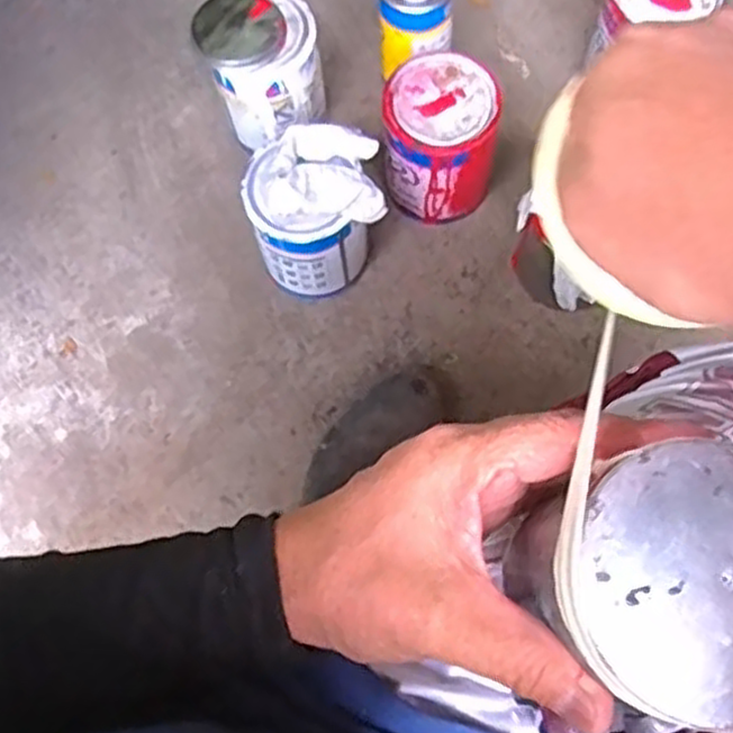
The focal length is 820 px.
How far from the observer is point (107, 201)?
86.8 centimetres

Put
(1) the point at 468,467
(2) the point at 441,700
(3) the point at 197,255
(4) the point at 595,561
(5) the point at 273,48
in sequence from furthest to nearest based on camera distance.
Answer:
(3) the point at 197,255, (5) the point at 273,48, (2) the point at 441,700, (1) the point at 468,467, (4) the point at 595,561

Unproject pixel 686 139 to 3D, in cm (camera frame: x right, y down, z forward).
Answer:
(7.0, -4.9, 18.0)

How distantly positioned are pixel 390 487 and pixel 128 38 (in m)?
0.835

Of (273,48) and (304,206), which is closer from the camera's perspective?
(304,206)

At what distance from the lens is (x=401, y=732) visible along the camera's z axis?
34.6 cm

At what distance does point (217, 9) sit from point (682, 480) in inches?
26.97

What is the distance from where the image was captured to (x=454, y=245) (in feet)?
2.742

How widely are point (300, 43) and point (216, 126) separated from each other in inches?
6.70

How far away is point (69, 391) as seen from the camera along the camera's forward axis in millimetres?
801

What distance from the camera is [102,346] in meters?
0.814

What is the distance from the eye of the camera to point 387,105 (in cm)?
74.9

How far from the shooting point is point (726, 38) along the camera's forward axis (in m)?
0.194

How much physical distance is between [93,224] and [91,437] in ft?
0.758

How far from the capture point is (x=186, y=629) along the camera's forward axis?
0.935ft

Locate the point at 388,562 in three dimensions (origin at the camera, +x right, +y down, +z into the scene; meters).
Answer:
(0.007, 0.064, 0.265)

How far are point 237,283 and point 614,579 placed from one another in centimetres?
65.7

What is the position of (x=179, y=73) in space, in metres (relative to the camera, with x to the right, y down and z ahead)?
(-0.207, -0.324, 0.916)

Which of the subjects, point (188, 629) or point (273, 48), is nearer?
point (188, 629)

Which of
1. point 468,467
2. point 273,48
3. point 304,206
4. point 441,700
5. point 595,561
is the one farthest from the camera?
point 273,48

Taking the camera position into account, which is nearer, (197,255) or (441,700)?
(441,700)

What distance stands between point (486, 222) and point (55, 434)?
477 mm

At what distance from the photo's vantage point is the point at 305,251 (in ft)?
2.351
